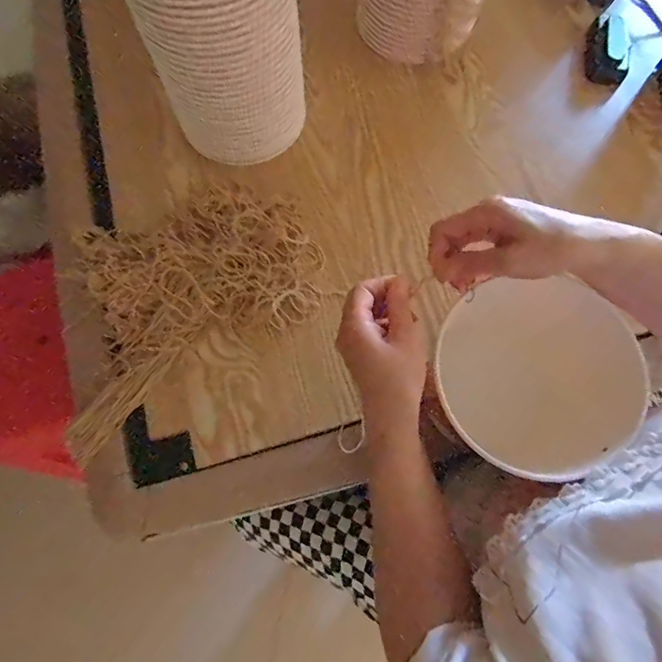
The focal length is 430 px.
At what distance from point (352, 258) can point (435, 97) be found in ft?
0.858

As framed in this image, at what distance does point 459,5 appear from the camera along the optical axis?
0.518m

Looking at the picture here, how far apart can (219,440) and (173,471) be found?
59 mm

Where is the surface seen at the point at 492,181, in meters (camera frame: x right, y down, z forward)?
(0.206, -0.190, 0.543)

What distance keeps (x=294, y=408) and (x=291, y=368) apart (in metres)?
0.043

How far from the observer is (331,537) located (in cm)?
55.4

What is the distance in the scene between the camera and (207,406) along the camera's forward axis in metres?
0.456

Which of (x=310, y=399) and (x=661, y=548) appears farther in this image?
(x=310, y=399)

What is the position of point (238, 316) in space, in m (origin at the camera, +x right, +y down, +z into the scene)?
(-0.103, -0.016, 0.474)

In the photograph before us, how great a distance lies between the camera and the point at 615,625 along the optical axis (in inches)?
8.26

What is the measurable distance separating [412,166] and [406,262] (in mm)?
136

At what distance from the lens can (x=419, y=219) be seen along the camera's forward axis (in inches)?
20.46

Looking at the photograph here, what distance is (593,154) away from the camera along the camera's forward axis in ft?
1.840

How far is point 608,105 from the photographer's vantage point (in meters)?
0.577

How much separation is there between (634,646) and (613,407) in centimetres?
29.7

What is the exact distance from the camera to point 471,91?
0.578 metres

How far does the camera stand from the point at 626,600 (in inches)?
8.54

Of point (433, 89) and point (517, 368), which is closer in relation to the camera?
point (517, 368)

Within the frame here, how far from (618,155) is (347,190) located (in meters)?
0.361

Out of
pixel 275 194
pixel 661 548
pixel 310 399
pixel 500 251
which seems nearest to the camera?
pixel 661 548

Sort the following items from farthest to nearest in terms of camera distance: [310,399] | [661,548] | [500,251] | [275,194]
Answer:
[275,194]
[310,399]
[500,251]
[661,548]

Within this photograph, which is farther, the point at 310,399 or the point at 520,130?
the point at 520,130

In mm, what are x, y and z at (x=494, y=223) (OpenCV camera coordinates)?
(121, -79, 314)
